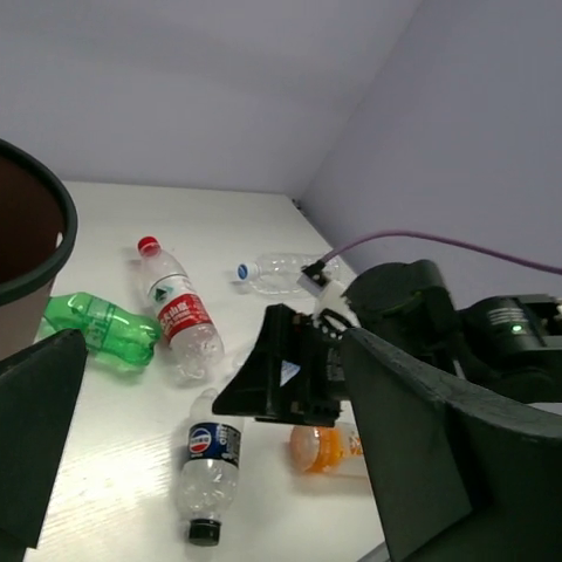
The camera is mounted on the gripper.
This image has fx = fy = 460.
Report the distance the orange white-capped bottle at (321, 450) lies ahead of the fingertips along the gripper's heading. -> 10.3 centimeters
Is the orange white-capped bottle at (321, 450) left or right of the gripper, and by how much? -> 11.2 centimeters to the right
